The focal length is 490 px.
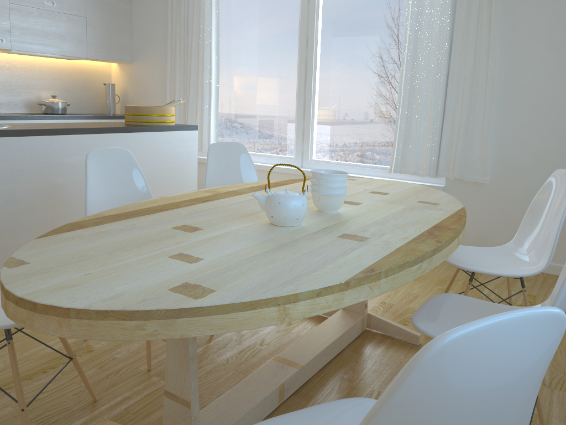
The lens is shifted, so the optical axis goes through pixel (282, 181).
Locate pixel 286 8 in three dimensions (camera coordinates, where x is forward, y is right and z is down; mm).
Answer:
(4599, 34, -1630)

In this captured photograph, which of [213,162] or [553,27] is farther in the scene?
[553,27]

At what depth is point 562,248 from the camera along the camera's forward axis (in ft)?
11.4

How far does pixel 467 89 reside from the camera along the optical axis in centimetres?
361

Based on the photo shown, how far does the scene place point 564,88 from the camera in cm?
336

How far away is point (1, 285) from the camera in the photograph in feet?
3.57

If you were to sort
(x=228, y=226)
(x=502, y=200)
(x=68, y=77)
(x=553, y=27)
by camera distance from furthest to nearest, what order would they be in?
(x=68, y=77)
(x=502, y=200)
(x=553, y=27)
(x=228, y=226)

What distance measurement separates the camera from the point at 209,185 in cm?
289

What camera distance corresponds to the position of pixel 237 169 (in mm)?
3048

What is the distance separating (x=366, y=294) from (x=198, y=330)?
1.45ft

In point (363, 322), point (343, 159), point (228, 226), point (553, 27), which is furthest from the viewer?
point (343, 159)

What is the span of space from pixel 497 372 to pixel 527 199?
333cm

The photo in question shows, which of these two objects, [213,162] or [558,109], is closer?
[213,162]

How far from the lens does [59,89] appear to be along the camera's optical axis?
5.41 metres

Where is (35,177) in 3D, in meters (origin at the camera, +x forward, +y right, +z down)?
(2.81, -1.42, -0.02)

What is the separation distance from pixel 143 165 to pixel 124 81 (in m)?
2.75

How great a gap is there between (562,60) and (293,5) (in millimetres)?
2331

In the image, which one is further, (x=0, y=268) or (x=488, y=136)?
(x=488, y=136)

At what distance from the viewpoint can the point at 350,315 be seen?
2.48 metres

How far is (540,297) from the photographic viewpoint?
307 centimetres

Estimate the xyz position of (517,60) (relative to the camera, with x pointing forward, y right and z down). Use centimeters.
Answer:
(350, 167, -87)

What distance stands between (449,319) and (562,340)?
50.5 inches

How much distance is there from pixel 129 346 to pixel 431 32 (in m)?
3.02
